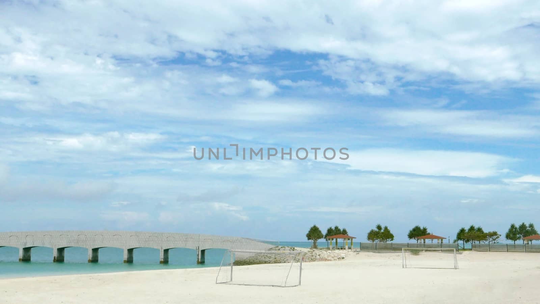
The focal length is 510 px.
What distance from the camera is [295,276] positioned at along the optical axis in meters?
31.8

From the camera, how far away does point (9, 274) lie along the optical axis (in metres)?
55.8

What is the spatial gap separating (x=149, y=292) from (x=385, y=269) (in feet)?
64.5

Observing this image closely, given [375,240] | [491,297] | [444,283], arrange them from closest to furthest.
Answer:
[491,297], [444,283], [375,240]

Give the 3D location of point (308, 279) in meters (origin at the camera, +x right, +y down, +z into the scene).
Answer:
(2.19, 7.23, 28.66)

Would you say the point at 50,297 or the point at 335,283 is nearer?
the point at 50,297

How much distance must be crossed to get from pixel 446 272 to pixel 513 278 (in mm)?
6581

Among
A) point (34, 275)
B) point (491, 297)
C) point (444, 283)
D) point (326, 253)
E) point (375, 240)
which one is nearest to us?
point (491, 297)

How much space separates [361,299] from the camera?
19.4 metres

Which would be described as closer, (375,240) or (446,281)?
(446,281)

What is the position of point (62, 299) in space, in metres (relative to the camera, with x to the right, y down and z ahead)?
(-8.08, 5.75, 19.70)

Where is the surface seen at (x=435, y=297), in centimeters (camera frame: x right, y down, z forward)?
(642, 562, 1958)

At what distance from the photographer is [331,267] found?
4003 cm

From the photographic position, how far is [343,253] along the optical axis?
60.9 metres

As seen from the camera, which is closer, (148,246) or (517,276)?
(517,276)

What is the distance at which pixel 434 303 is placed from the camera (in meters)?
18.0

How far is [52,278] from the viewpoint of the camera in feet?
94.6

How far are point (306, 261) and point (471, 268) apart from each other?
2661 centimetres

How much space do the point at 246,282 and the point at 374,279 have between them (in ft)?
23.1

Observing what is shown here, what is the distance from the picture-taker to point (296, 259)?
61.5 metres

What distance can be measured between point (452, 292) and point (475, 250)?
42.4 metres

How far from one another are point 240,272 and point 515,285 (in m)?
18.3

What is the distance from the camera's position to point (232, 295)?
21.3 meters
